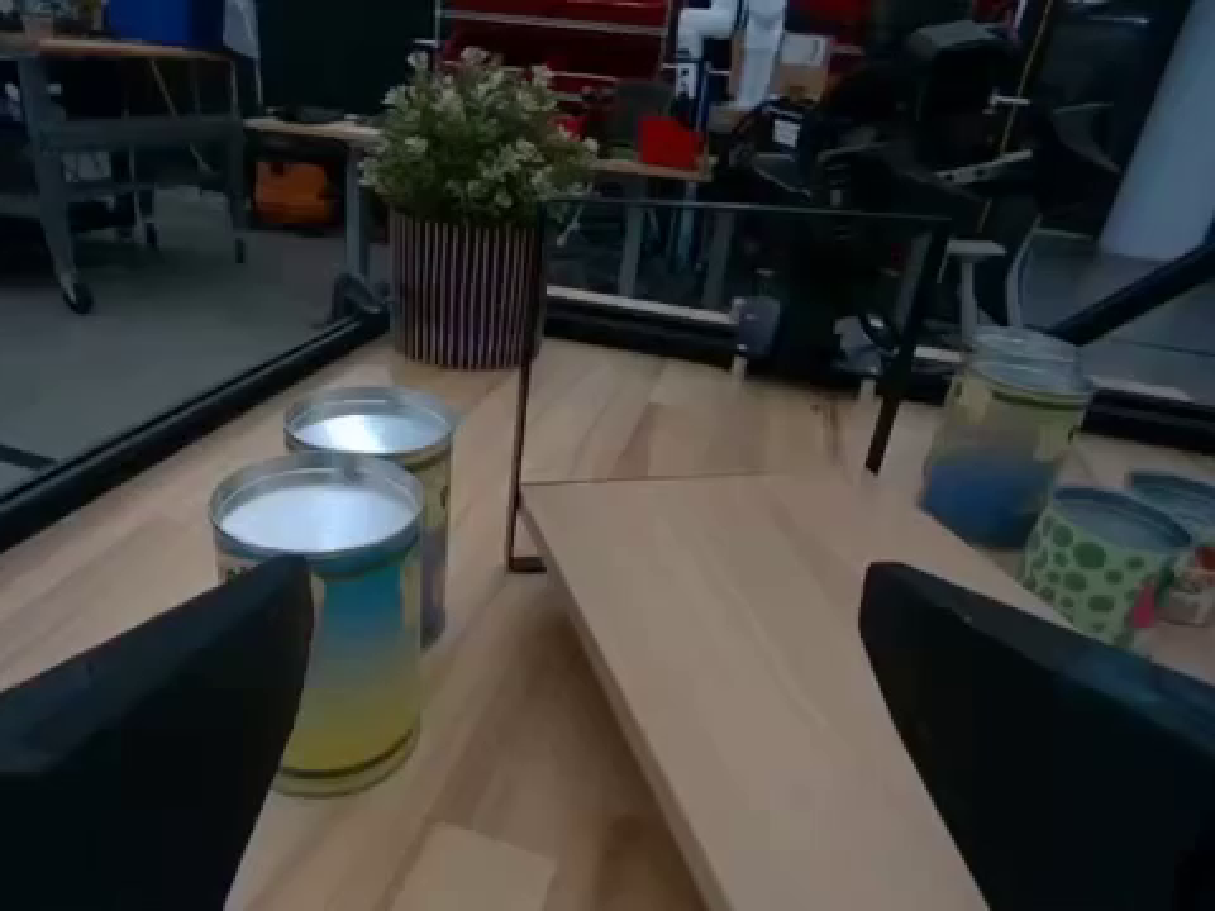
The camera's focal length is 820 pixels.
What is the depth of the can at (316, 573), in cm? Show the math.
True size ≈ 11.7 cm
Opposite edges: (316, 454), (316, 795)
Apparent size = 795 - 454 = 341 px
Depth = focal length * true size / apparent size = 820 * 11.7 / 341 = 28.1 cm
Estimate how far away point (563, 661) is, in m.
0.357
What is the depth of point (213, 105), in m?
3.861
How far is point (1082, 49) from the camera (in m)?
4.302
